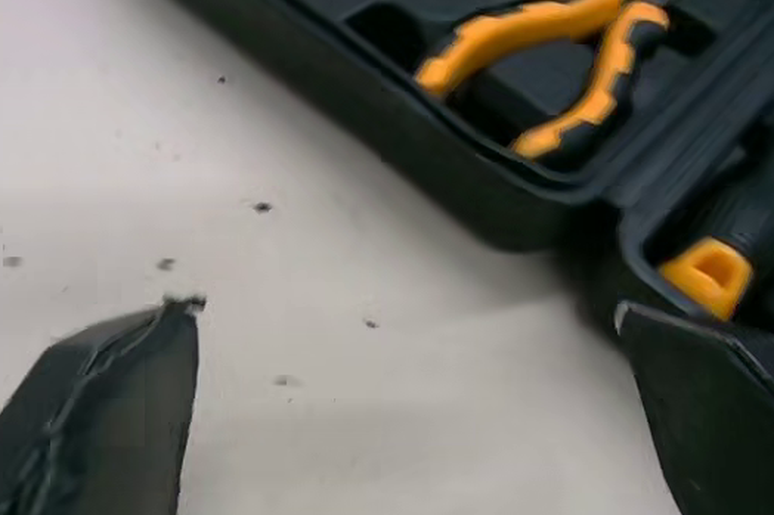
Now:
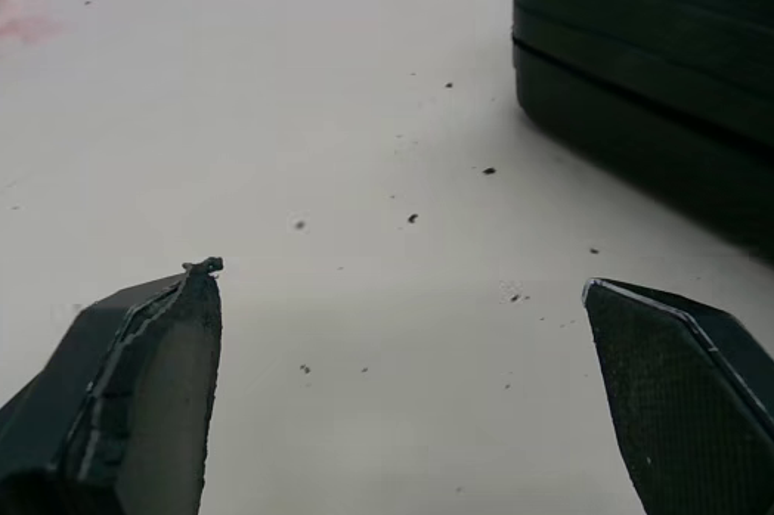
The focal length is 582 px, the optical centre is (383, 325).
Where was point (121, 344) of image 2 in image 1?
on the gripper
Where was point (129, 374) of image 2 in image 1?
on the gripper
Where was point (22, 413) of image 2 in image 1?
on the gripper
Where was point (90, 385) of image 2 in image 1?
on the gripper
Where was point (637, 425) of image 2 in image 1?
on the gripper
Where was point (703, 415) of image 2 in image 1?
on the gripper
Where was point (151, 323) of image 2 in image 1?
on the gripper
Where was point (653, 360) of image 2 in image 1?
on the gripper
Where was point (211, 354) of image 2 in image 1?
on the gripper
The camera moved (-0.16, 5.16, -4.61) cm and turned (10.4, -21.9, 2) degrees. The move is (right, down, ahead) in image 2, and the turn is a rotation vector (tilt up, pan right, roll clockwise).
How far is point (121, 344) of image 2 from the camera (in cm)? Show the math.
Match in image 1: it moves with the camera, so can't triangulate
Estimated depth ~ 6.6 cm
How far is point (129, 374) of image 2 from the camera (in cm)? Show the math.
Match in image 1: it moves with the camera, so can't triangulate
Estimated depth ~ 6.3 cm
